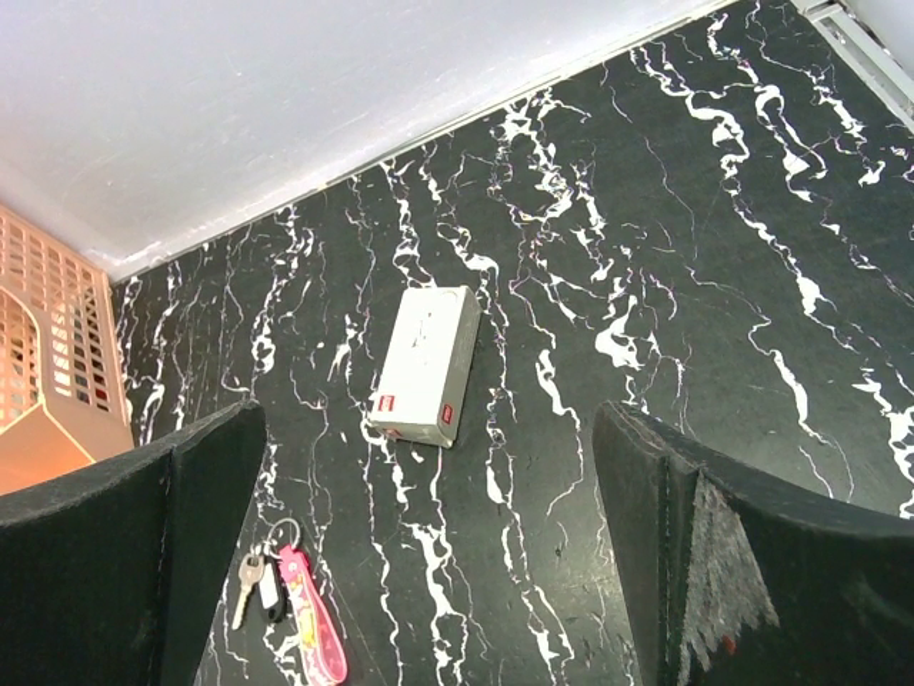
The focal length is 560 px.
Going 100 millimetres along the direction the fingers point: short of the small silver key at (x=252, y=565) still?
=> nope
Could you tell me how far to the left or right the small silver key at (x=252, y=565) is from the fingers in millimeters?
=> 147 millimetres left
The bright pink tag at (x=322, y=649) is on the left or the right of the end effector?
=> left
